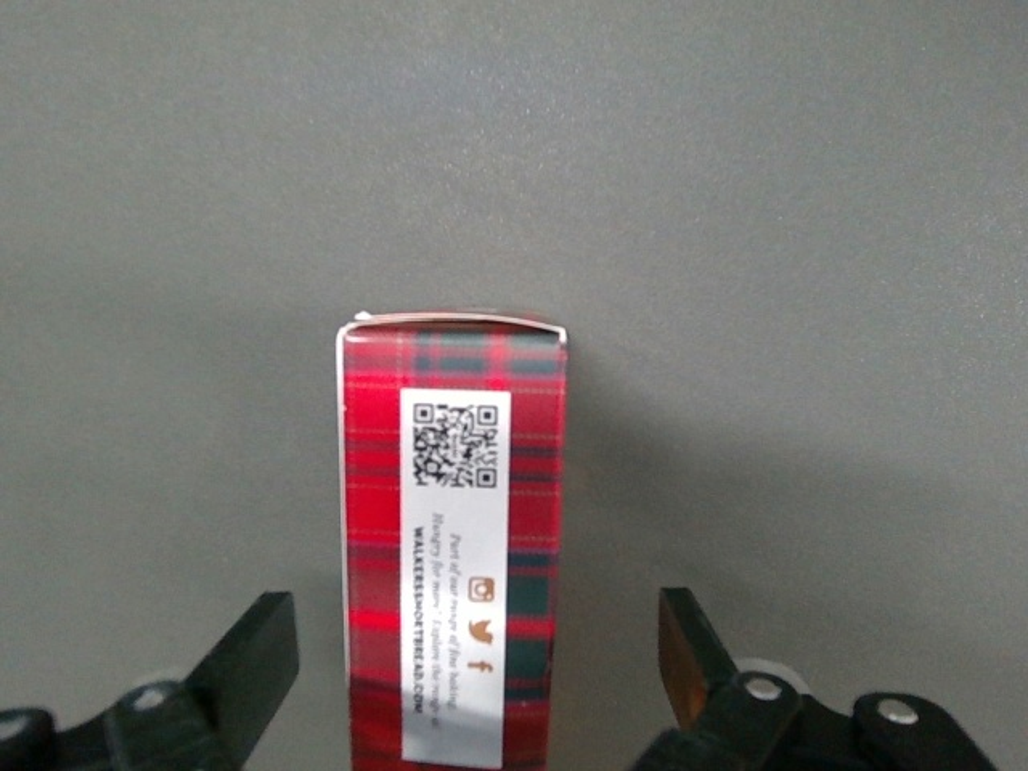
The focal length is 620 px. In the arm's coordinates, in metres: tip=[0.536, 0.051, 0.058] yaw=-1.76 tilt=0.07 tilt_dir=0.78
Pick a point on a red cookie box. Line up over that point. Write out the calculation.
Red cookie box: pixel (453, 562)
Going straight down, the gripper lands at: (472, 593)
Error right in the picture ≈ 0.001 m
Error up in the picture ≈ 0.024 m
Picture right, in the arm's axes = (cos(yaw), sin(yaw)) = (cos(-1.76), sin(-1.76)) = (-0.188, -0.982)
Picture up, in the arm's axes = (-sin(yaw), cos(yaw)) = (0.982, -0.188)
Move = error right * picture right + error up * picture up = 0.001 * (-0.188, -0.982) + 0.024 * (0.982, -0.188) = (0.023, -0.005) m
Target = tip + move = (0.536, 0.051) + (0.023, -0.005) = (0.559, 0.046) m
Length of the move = sqrt(0.023^2 + (-0.005)^2) = 0.024 m
Already lined up (within 0.02 m)? 0.024 >= 0.02, so no
